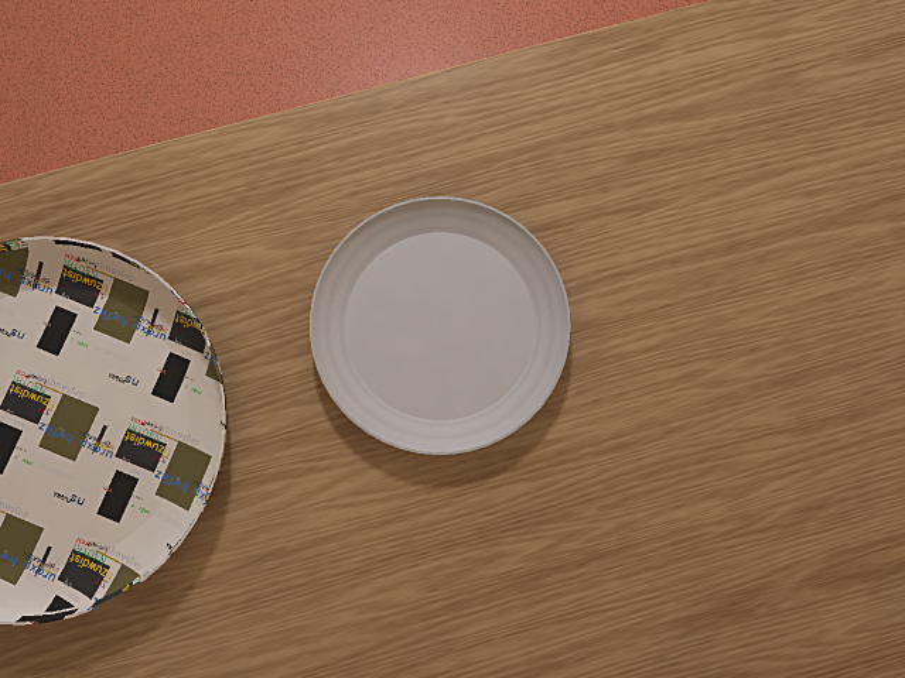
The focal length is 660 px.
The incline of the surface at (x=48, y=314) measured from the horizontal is 0 deg.
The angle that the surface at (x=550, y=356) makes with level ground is 26 deg.
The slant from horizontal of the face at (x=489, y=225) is 25 deg.
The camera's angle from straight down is 6 deg.
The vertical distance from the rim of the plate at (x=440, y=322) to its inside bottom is 1.0 cm.
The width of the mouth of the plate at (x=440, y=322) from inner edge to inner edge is 17.2 cm.
